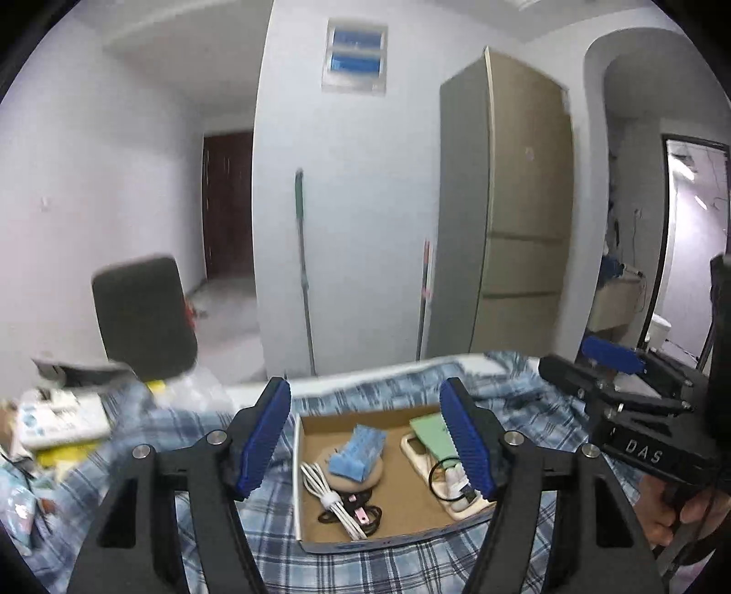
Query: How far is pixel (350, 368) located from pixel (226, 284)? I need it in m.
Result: Roughly 2.73m.
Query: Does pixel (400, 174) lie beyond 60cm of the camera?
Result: yes
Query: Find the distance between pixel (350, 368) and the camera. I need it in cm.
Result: Somewhere near 161cm.
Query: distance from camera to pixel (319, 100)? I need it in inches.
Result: Its depth is about 42in.
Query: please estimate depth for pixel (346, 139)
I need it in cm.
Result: 118cm.
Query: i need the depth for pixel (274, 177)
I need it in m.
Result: 1.17m.
